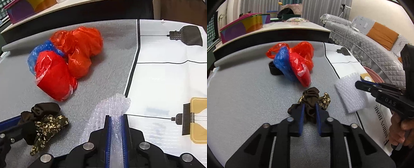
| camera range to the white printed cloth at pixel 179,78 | 173 mm |
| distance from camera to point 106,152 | 74 mm |
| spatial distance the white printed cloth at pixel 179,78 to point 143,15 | 151 mm |
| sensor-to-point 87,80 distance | 232 mm |
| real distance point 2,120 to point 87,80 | 203 mm |
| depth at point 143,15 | 244 mm |
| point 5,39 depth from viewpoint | 467 mm |
